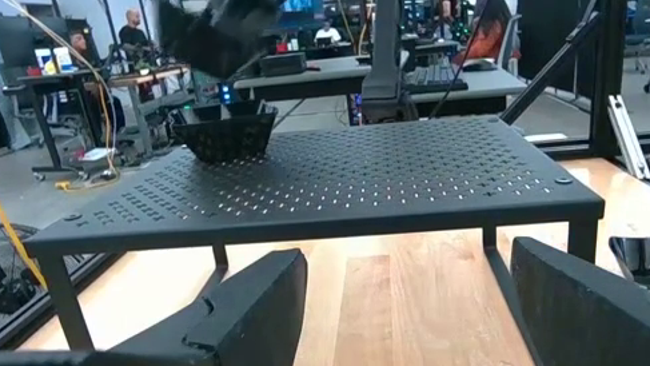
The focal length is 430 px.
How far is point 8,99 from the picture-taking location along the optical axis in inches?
174.19

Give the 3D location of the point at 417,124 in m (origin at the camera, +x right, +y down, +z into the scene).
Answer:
(0.093, -0.058, 0.427)

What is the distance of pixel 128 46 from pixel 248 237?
14.880 feet

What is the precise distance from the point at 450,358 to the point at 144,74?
4360 millimetres

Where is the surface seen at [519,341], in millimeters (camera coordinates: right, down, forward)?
(159, 129, 339)

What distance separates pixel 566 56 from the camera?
0.69 m

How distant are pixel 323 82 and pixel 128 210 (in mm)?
1041

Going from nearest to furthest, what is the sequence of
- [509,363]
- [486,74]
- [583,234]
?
[583,234]
[509,363]
[486,74]

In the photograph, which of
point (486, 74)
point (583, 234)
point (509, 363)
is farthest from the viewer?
point (486, 74)

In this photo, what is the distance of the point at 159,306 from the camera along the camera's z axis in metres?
0.47

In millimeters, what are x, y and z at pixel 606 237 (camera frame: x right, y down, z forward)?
(322, 62, 464)

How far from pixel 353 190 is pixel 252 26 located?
8.92 inches

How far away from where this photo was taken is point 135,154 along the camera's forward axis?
440.4cm

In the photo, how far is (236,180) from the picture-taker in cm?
32.5

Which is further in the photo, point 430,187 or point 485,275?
point 485,275

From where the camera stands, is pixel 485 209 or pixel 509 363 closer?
pixel 485 209

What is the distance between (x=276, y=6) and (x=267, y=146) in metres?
0.14

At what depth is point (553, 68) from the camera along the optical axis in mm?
703

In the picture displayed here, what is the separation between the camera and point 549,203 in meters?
0.22

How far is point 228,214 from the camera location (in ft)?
0.87

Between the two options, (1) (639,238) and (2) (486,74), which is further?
(2) (486,74)

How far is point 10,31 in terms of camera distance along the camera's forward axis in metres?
3.98

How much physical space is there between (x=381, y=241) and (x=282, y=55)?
3.020 feet
